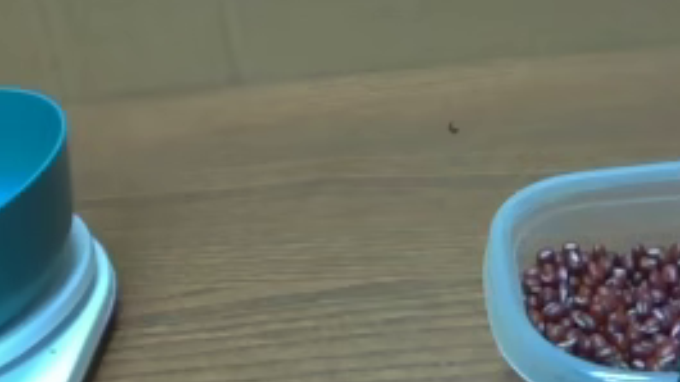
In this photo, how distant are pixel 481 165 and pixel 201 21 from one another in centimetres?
25.4

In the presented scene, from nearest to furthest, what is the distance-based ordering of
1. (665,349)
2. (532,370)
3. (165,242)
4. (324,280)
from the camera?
(532,370), (665,349), (324,280), (165,242)

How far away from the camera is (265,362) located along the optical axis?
1.227 feet

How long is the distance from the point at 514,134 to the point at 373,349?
201 mm

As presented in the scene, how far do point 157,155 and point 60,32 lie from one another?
0.16m

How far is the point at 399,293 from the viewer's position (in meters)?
0.40

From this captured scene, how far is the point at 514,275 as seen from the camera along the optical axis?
290 mm

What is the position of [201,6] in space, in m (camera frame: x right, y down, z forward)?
(-0.105, -0.140, 0.613)

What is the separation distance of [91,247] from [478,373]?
0.632 feet

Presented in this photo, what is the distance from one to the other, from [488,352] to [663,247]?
0.08 metres

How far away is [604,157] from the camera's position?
0.48 meters

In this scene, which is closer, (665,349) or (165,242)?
(665,349)

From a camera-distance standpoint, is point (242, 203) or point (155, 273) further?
point (242, 203)

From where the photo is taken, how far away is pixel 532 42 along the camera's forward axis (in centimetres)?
60.6

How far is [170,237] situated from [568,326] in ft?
0.80

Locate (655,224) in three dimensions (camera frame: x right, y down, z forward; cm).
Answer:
(11.9, 1.2, 33.3)

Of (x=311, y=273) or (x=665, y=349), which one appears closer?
(x=665, y=349)

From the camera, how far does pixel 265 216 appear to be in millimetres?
475

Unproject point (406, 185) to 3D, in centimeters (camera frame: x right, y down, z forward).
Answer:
(3.7, -0.4, 48.2)

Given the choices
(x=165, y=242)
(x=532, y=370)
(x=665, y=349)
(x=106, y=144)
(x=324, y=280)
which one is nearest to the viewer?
(x=532, y=370)

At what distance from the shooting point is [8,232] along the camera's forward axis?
1.054 ft

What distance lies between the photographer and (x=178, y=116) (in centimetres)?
60.9

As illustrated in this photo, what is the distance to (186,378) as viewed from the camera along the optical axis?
37.2 centimetres
